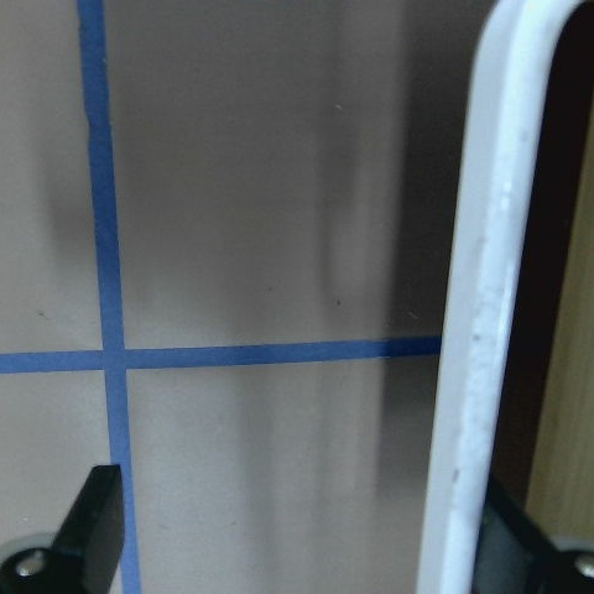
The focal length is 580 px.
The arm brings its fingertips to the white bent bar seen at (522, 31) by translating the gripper 5.0 centimetres right, 10.0 centimetres up and 1.7 centimetres back.
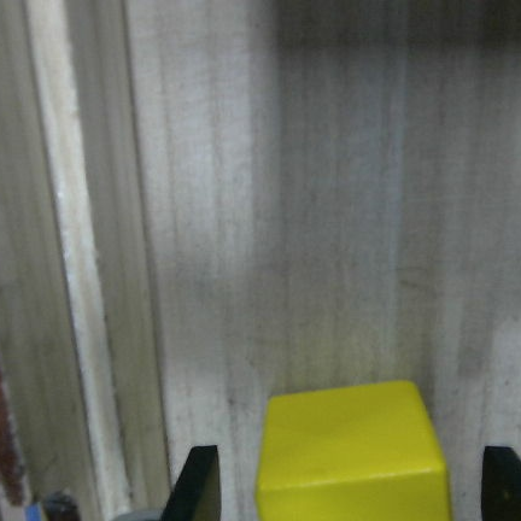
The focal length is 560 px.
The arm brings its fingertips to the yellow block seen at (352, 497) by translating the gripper 0.1 centimetres right, 0.7 centimetres down and 2.5 centimetres back.
